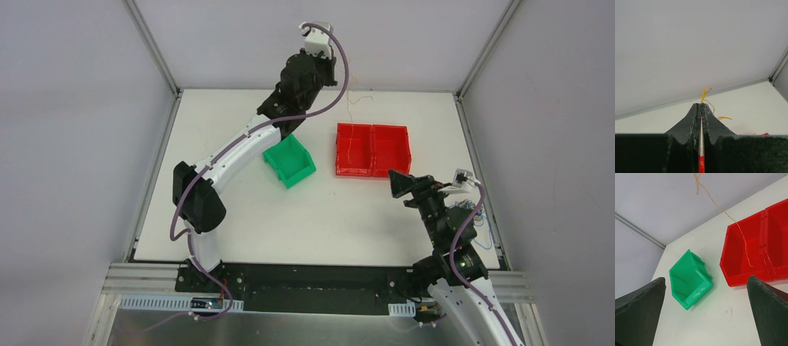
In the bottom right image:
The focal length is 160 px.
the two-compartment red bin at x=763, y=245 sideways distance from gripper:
Right by 12 cm
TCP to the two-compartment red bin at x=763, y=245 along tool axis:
16 cm
